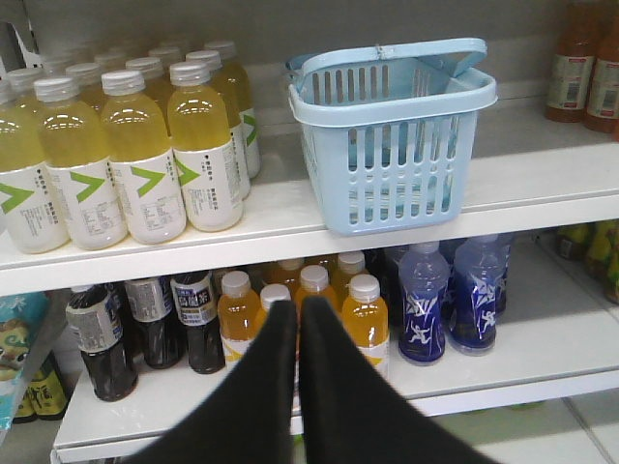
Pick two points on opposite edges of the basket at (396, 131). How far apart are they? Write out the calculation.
Actual size ≈ 19.2 cm
Edge pixels: (387, 45), (407, 228)
Size in pixels = sqrt((407 - 387)^2 + (228 - 45)^2) = 184 px
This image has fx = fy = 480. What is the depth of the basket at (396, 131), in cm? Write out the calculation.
Distance = focal length * actual size / size in pixels = 480 * 19.2 / 184 = 50.1 cm
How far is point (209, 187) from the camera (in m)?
0.52
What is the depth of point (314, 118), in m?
0.43
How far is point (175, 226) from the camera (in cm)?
53.4
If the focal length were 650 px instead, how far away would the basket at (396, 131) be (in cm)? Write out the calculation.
Distance = focal length * actual size / size in pixels = 650 * 19.2 / 184 = 67.8 cm
